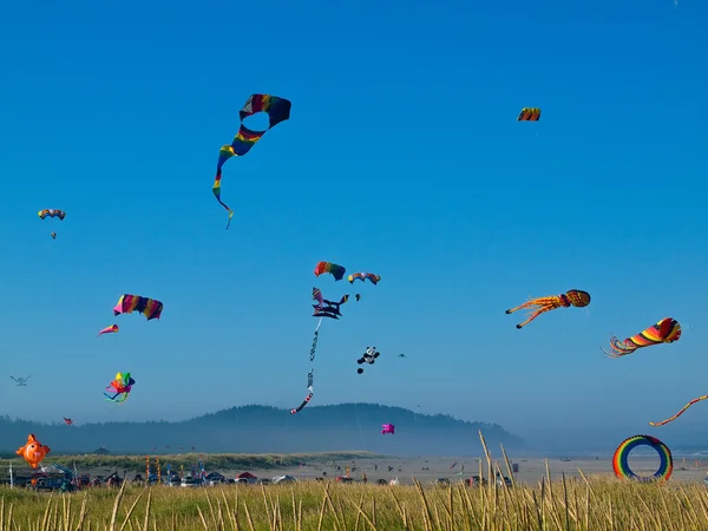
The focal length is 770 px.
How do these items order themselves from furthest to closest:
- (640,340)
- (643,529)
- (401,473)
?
(401,473), (640,340), (643,529)

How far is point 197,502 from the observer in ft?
63.6

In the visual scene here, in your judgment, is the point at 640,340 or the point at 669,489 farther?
the point at 640,340

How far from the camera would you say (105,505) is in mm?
19469

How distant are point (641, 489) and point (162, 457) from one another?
225 feet

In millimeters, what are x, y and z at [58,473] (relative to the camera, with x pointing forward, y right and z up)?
(38969, -14970, -10548)

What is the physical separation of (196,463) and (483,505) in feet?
201

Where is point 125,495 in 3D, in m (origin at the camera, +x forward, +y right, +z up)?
(22.22, -6.59, -6.63)

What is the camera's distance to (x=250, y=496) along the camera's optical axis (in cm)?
1886

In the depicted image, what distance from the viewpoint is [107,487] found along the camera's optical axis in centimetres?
2622

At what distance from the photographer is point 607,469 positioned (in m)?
67.6

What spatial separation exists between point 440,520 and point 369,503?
12564 millimetres

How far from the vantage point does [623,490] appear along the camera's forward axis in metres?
17.0

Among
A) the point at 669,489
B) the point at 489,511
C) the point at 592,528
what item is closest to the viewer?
the point at 489,511

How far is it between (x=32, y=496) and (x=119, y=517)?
8561 millimetres

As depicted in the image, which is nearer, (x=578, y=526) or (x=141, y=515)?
(x=578, y=526)

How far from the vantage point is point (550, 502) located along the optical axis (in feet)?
15.4

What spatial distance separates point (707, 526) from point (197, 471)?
56344 mm

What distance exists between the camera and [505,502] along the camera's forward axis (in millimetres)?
4254

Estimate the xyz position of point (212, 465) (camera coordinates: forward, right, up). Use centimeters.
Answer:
(6700, -1228, -1742)

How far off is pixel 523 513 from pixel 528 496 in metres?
0.18

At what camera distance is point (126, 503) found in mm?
18969

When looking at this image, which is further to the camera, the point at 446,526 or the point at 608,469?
the point at 608,469
